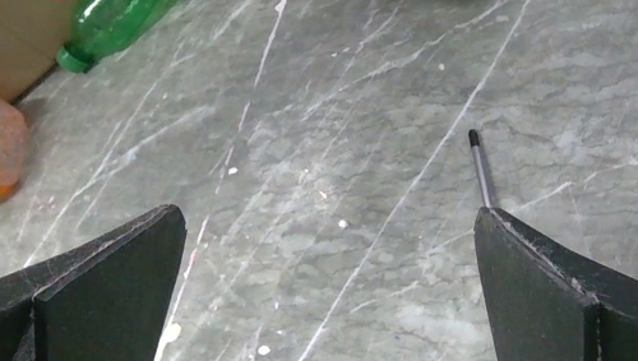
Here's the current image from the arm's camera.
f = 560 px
[request] Not the pixel distance, the real one: how far is the spot at <430, 166> from the spot at <146, 44> (centimeters)? Format: JSON
[reply] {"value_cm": 34.9}
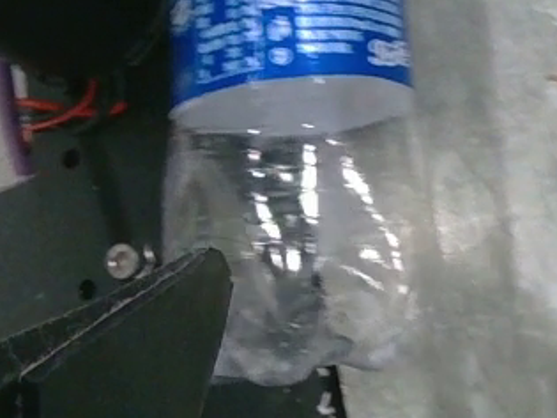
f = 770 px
[request] Not the pixel distance, the real one: how far is the spot at <503, 321> from the spot at <545, 307> (centimeters)? Format: JSON
[reply] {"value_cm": 1.2}
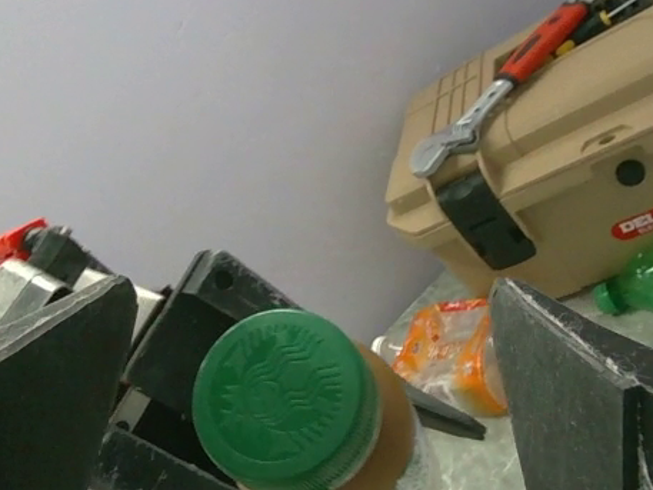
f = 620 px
[request] Not the pixel distance, the real one: how far is the spot at <370, 429> from the spot at <60, 312> (centimeters)? Format: JSON
[reply] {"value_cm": 6.7}
